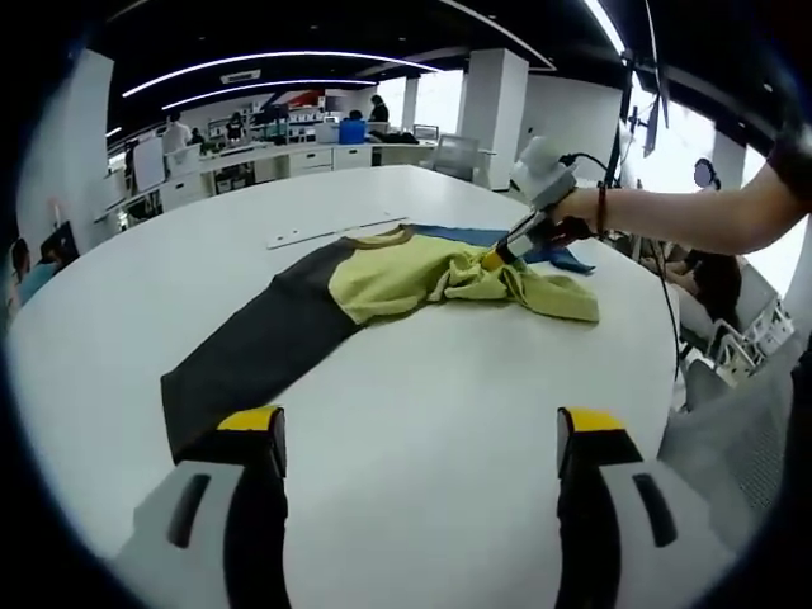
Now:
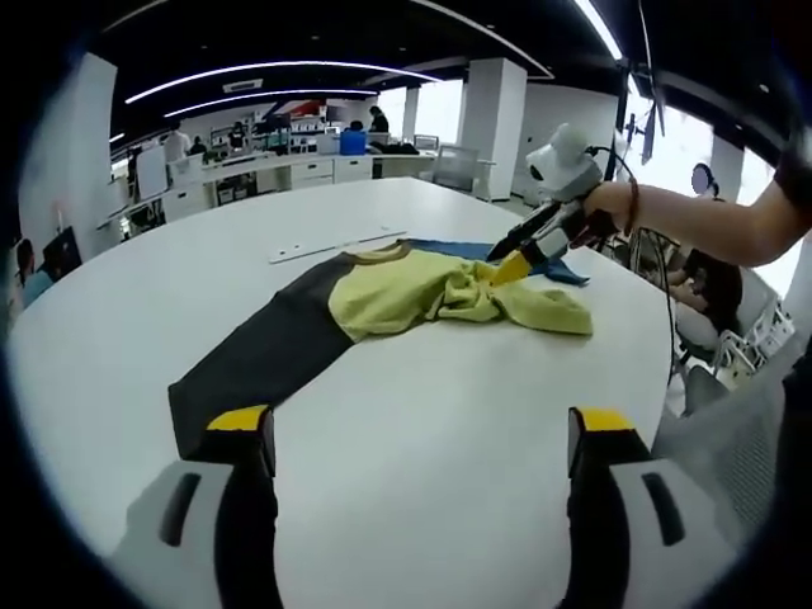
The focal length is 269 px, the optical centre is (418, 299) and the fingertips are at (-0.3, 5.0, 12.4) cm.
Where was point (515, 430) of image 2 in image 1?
[522, 418]
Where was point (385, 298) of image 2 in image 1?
[384, 281]
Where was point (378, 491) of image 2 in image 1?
[382, 484]
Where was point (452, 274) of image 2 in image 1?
[454, 257]
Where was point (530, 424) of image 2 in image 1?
[537, 412]
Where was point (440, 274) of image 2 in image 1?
[441, 257]
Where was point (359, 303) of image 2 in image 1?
[360, 284]
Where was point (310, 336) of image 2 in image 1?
[309, 320]
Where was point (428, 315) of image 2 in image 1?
[432, 296]
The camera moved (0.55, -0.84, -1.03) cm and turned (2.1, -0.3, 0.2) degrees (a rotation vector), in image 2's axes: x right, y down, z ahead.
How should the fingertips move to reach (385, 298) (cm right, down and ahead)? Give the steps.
Same point in image 1: (384, 281)
Lens distortion: small
Corrected for the turn = (384, 281) rotated by (-2.1, 0.3, -0.2) degrees = (385, 291)
Shift in y = 291 - 298 = -7 px, too small to triangulate
Estimated depth ~ 34.2 cm
Right of the camera = (x - centre x) * depth / focal length = (385 - 418) * 34.2 / 269 = -4.2 cm
Down from the camera = (y - centre y) * depth / focal length = (298 - 299) * 34.2 / 269 = -0.1 cm
From the fingertips = (right, down, depth) - fingertips = (-4.2, -0.1, 34.2) - (-0.3, 5.0, 12.4) = (-3.9, -5.1, 21.8) cm
Would closing now pinch that exact spot? no
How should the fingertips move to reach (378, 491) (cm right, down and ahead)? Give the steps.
Same point in image 1: (382, 484)
Lens distortion: too large to triangulate
Estimated depth ~ 15.8 cm
Right of the camera ~ -2.9 cm
Down from the camera ~ 14.1 cm
From the fingertips = (right, down, depth) - fingertips = (-2.9, 14.1, 15.8) - (-0.3, 5.0, 12.4) = (-2.6, 9.1, 3.4) cm
Would closing now pinch that exact spot? no
